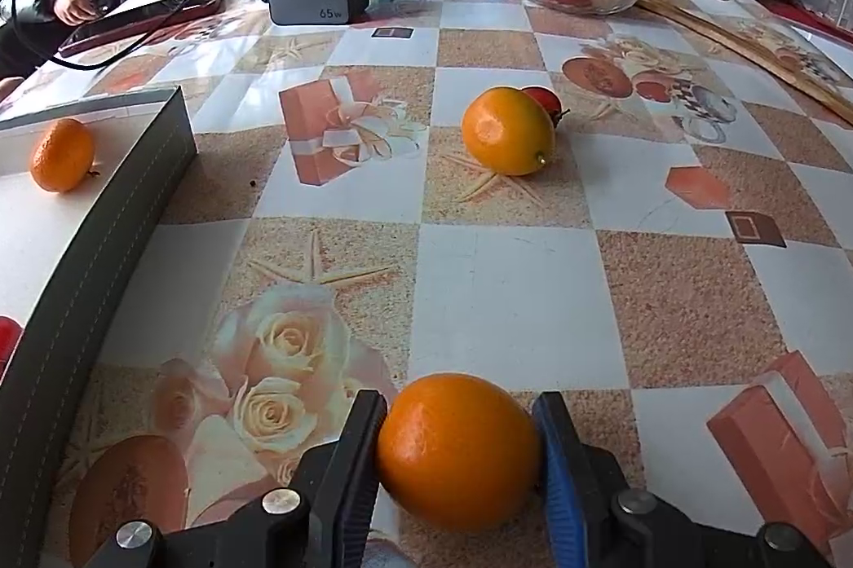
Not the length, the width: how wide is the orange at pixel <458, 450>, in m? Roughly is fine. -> About 0.03 m across.
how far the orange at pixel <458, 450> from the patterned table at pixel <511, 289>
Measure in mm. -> About 75 mm.
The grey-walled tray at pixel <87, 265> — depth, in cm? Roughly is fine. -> The depth is 13 cm.
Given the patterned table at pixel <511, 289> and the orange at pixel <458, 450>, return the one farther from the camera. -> The patterned table, I'd say.
